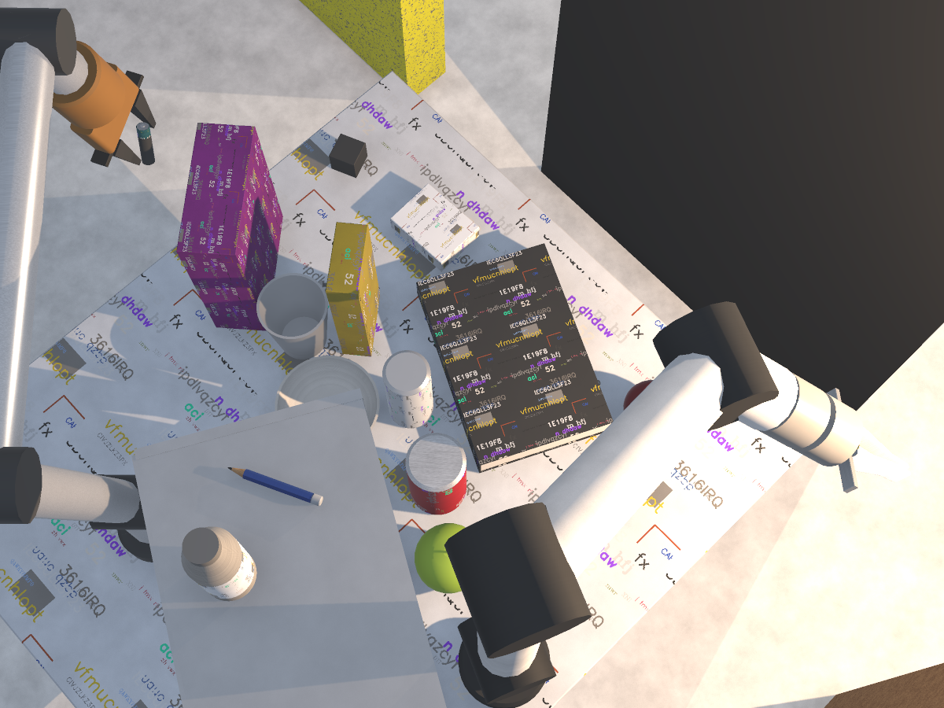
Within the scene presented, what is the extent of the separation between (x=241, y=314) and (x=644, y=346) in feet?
1.594

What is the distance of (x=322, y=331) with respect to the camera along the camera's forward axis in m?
1.460

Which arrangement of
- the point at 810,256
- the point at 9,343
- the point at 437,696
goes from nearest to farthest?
the point at 9,343, the point at 437,696, the point at 810,256

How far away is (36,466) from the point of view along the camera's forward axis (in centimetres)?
95.2

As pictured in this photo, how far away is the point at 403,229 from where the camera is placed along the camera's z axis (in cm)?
154.9

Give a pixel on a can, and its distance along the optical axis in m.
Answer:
(436, 473), 1.348 m

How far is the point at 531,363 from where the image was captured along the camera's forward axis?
58.35 inches

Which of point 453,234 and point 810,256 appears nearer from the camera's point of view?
point 453,234

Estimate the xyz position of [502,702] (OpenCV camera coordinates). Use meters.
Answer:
(0.033, 0.374, 1.352)

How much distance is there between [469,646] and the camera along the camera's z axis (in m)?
1.277

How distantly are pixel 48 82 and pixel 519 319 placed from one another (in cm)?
62.4

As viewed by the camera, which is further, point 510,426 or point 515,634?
point 510,426

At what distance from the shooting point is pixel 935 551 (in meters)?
2.195

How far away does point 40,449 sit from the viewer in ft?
4.857

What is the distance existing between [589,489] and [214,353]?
74.6 cm

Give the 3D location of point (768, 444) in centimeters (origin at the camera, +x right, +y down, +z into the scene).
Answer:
(35.0, 10.7, 148.6)

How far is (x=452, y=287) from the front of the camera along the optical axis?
4.969ft

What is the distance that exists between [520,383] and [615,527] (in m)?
0.578

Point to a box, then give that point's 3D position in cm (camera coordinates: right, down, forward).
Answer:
[230,223], at (-25.6, -13.8, 133.2)
